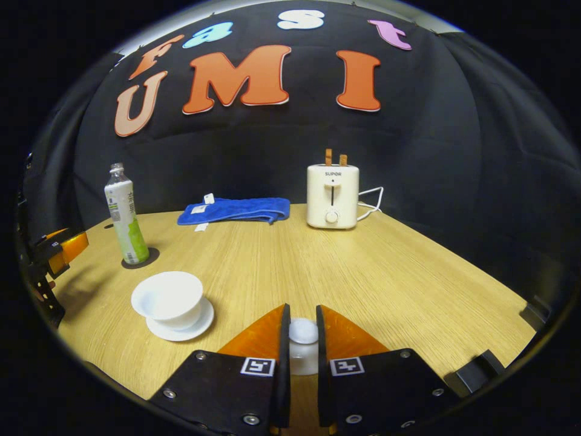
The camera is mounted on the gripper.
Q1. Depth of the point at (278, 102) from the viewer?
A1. 55.8 cm

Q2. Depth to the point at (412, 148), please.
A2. 59.6 cm

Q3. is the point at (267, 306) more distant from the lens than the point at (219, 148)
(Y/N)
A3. N

